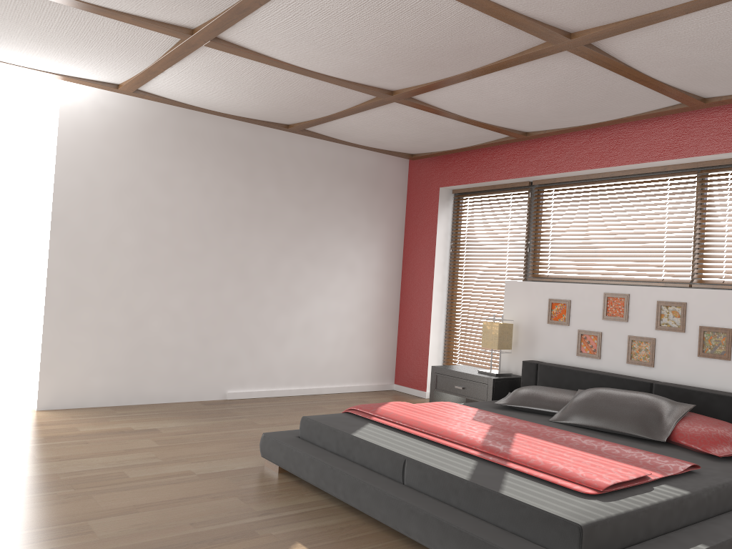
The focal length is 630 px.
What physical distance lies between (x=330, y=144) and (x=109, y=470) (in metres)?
3.73

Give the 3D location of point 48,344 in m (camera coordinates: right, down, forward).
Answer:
(-2.34, 0.51, 4.68)

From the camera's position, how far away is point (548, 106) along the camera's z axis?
4.13 metres

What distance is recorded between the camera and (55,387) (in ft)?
15.5

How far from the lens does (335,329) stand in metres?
6.22

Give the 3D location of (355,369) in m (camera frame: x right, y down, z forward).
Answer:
(-0.10, 0.96, 6.38)

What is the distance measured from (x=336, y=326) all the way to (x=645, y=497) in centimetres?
397

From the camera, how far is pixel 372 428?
3.42 meters

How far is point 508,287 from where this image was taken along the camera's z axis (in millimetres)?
5415

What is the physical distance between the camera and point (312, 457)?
3235mm

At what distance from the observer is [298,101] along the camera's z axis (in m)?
4.43

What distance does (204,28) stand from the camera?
331 cm

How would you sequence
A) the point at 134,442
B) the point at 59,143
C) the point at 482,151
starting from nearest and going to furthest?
the point at 134,442 → the point at 59,143 → the point at 482,151

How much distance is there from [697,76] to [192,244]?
3.85 meters

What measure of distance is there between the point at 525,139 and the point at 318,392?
3.00 m

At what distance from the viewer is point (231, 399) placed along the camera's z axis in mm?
5549

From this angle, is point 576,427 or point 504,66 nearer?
point 504,66

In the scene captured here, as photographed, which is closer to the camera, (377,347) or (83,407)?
(83,407)

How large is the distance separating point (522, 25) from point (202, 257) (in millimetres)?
3351

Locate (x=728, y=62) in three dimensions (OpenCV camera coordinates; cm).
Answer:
(183, -107, 321)

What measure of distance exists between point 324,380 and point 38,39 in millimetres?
3792

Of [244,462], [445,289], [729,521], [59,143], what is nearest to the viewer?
[729,521]

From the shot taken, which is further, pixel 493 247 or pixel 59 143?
pixel 493 247
